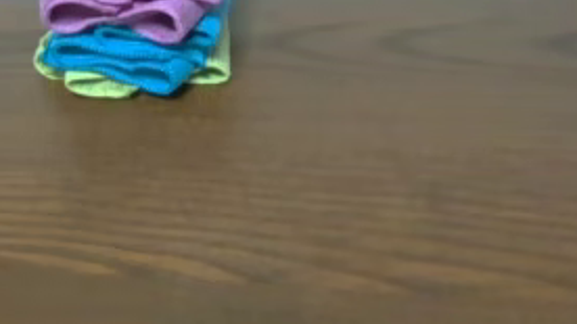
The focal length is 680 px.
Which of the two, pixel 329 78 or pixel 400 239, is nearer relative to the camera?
pixel 400 239

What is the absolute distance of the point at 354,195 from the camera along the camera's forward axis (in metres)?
0.379

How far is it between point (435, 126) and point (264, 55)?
14.1 cm

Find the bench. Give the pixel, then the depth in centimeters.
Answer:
(105, 293), 31.1 centimeters

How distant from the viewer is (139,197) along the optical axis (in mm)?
370

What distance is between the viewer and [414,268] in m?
0.336

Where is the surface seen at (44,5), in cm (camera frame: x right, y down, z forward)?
(-15.5, -10.1, 41.8)

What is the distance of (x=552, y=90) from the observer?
0.474 meters

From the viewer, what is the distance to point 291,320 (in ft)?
1.003

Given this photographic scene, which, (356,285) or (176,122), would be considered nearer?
(356,285)

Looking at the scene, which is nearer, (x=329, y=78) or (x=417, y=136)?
(x=417, y=136)

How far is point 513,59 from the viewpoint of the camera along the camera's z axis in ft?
1.669

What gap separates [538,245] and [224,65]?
22.4cm

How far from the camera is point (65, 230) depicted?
346mm

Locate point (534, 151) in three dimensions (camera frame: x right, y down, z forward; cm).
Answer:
(13.5, -0.5, 41.7)

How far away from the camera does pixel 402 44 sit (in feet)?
1.726

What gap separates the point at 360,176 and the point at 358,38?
17.2 cm

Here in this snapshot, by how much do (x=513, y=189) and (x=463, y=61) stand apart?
0.143m
